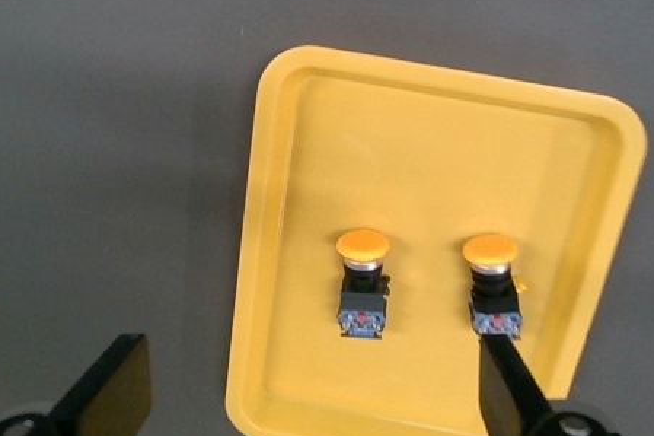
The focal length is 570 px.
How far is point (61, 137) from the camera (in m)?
0.446
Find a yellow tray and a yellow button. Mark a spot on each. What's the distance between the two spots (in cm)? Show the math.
Yellow tray: pixel (434, 156), depth ~ 41.9 cm
Yellow button: pixel (363, 244), depth ~ 42.0 cm
Gap across the image ~ 8.4 cm
Depth gap = 42.0 - 41.9 = 0.1 cm
Total distance = sqrt(gap across the image**2 + depth gap**2) = sqrt(8.4**2 + 0.1**2) = 8.4 cm
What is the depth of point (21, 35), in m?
0.426
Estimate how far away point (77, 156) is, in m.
0.449
